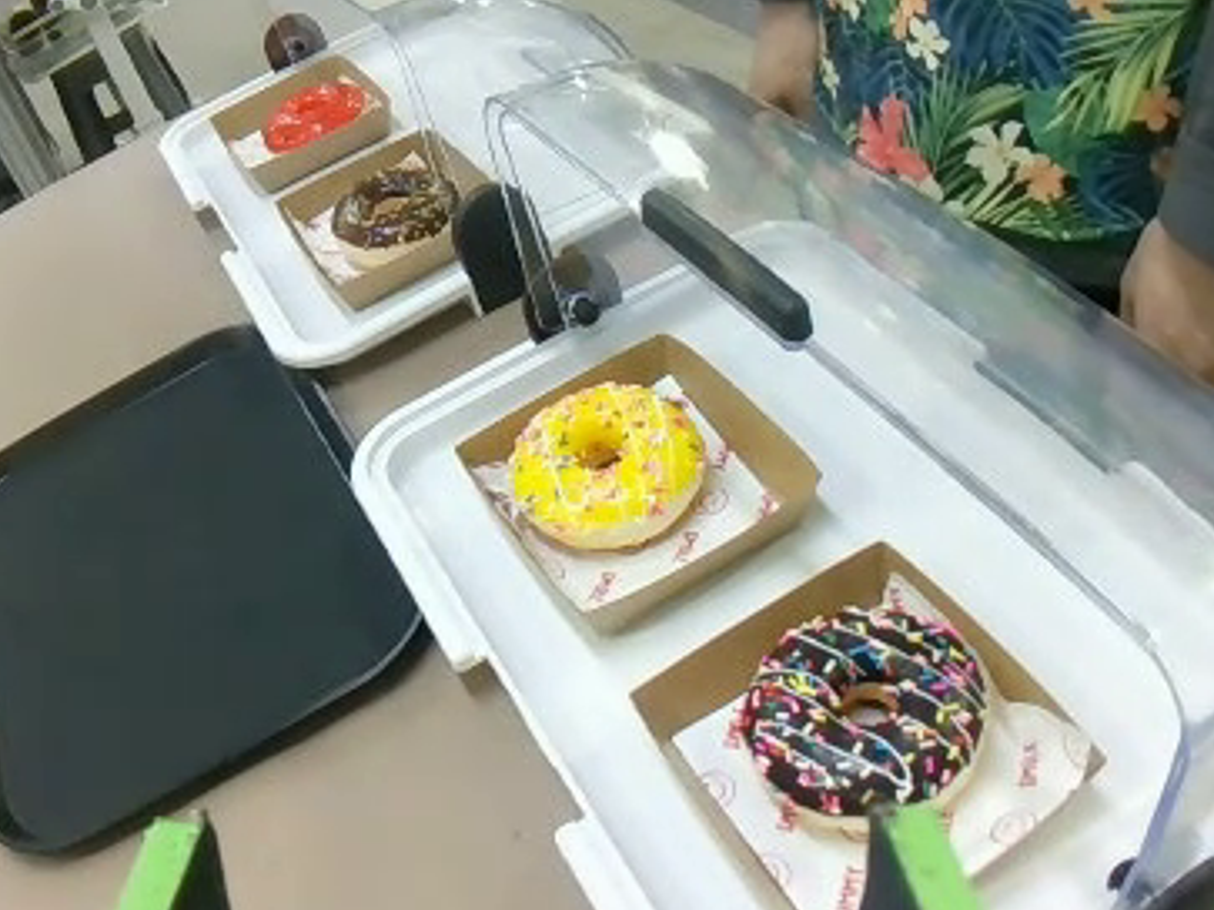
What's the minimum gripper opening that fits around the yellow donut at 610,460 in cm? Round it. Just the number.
9
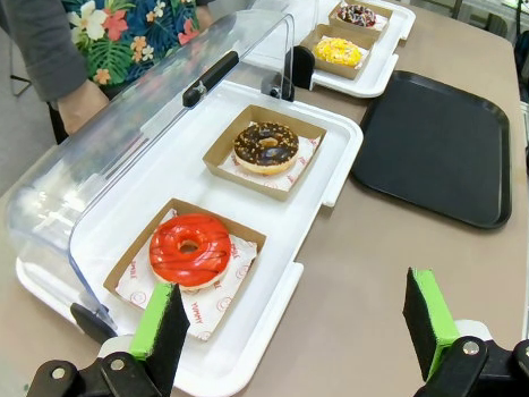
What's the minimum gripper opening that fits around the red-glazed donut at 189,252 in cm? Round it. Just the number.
9
